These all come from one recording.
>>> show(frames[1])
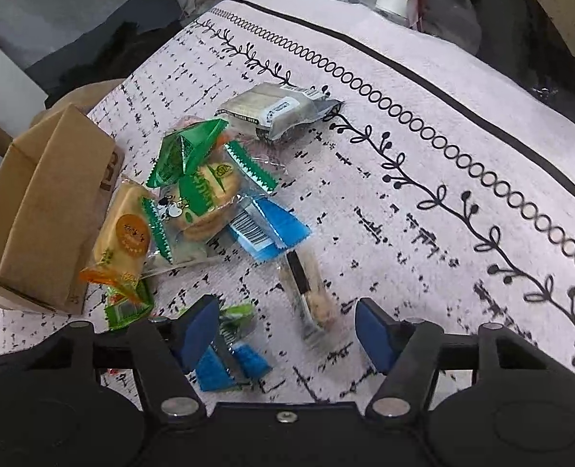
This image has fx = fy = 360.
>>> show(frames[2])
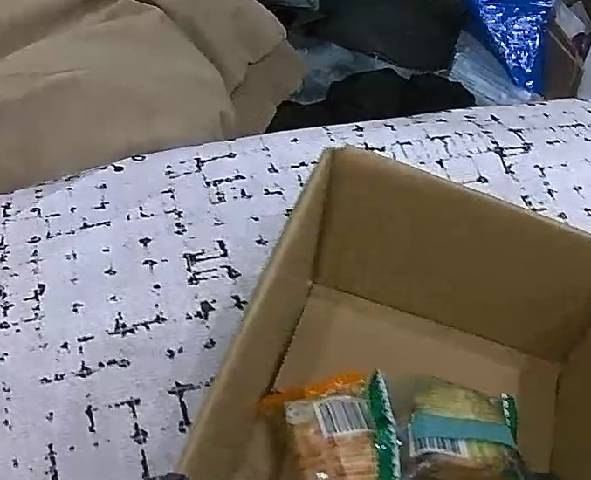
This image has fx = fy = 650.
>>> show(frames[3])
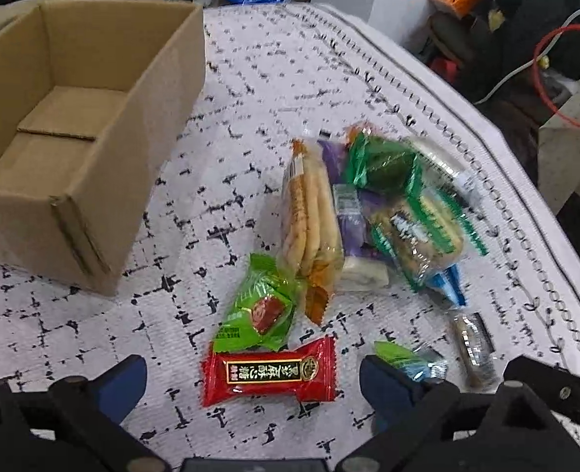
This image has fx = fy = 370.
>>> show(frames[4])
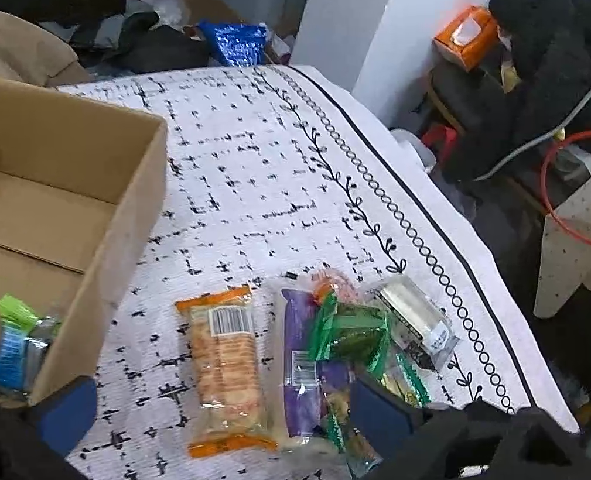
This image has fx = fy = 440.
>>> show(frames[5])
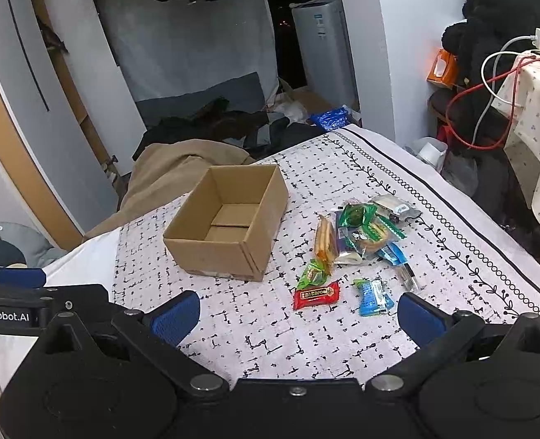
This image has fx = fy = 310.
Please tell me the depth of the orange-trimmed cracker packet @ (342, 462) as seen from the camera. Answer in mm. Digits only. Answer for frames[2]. 245
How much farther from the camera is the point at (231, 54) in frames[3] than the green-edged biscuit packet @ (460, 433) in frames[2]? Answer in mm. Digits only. 91
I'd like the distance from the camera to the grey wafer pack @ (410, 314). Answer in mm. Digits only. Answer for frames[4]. 286
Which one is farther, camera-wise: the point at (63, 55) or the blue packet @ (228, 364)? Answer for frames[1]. point at (63, 55)
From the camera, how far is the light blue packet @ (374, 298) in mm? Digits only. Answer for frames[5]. 375
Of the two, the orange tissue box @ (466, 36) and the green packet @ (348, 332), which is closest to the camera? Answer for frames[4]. green packet
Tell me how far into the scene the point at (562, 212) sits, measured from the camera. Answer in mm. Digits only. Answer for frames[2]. 388
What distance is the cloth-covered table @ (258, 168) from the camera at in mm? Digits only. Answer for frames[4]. 384
